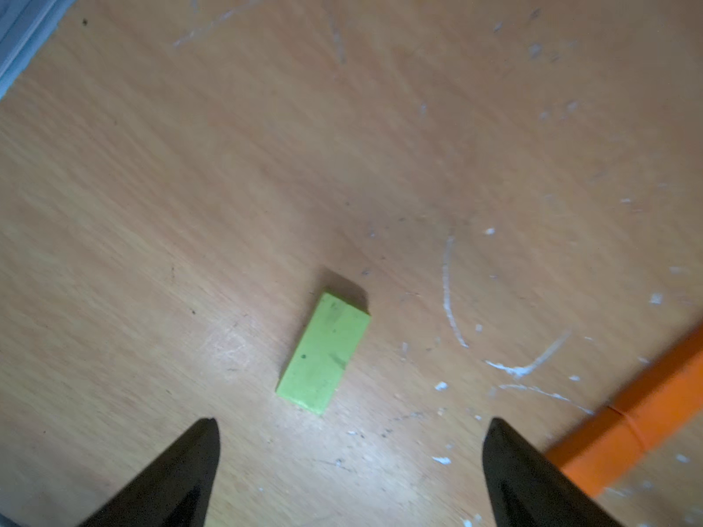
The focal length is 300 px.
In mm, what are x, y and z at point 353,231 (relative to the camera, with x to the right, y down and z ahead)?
(1, -18, 174)

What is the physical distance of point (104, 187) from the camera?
15.9 cm

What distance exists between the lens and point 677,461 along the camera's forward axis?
0.212 meters

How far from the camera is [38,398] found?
0.540 feet

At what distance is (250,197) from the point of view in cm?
16.7

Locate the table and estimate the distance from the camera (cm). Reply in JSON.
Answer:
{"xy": [185, 137], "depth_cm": 16.1}

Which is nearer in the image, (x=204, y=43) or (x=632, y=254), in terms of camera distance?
(x=204, y=43)

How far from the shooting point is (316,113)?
16.7 cm

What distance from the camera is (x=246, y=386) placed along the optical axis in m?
0.176

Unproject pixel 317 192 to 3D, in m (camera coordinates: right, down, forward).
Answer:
(-0.020, -0.038, 0.170)

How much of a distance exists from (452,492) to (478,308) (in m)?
0.117

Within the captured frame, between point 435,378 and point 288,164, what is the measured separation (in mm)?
151

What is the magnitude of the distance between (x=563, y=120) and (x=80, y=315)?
0.301m

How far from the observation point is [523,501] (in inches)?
2.92

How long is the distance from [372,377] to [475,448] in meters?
0.083

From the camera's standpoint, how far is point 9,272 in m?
0.158

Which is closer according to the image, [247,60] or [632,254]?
[247,60]
